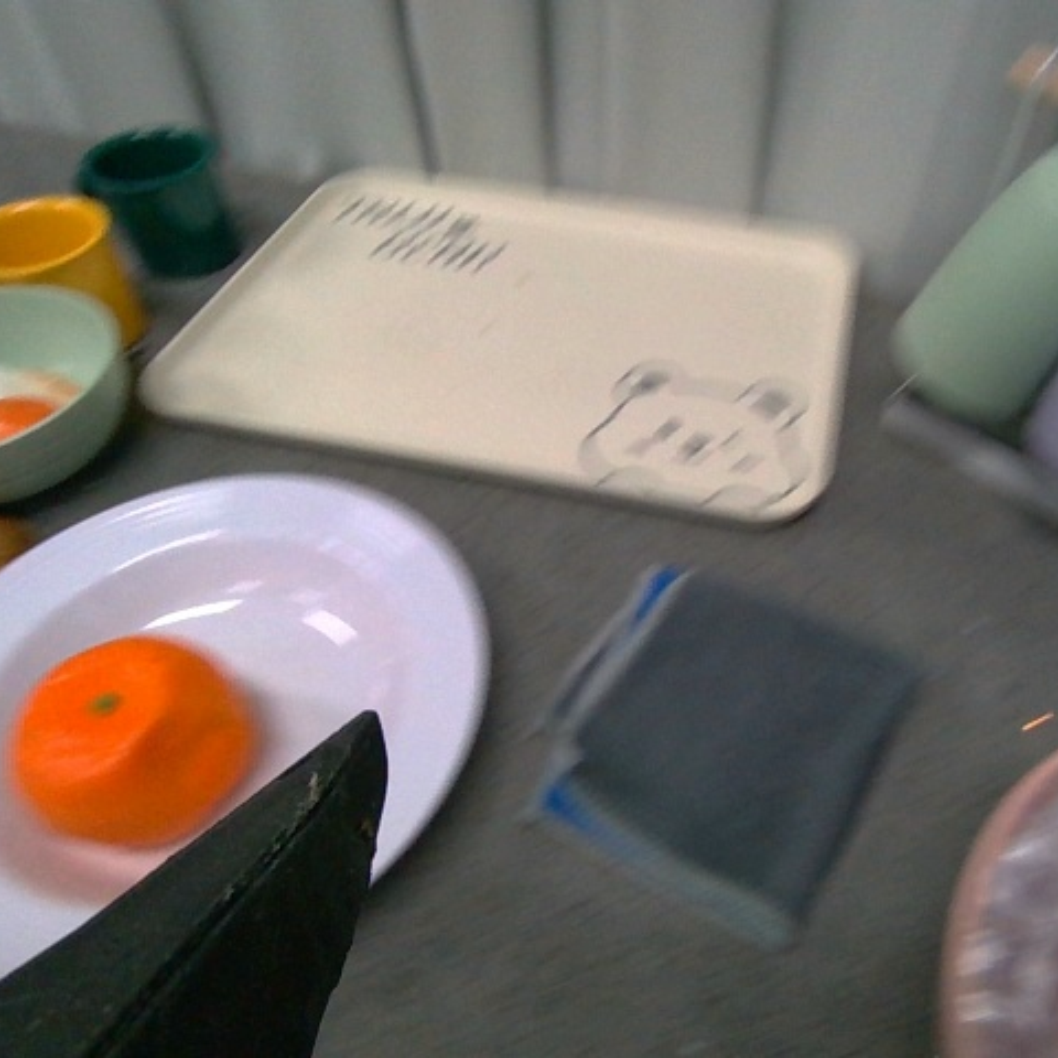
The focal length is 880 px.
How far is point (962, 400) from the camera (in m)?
0.423
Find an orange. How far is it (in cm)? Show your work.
Location: (133, 737)
Edge pixels: (45, 674), (212, 808)
Apparent size = sqrt((212 - 45)^2 + (808 - 674)^2) = 214 px
Physical size: about 7.4 cm
Depth = focal length * physical size / apparent size = 880 * 7.4 / 214 = 30.4 cm
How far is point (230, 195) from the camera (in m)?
0.638
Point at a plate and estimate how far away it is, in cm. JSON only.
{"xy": [333, 600], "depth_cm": 38.9}
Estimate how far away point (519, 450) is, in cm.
46.4
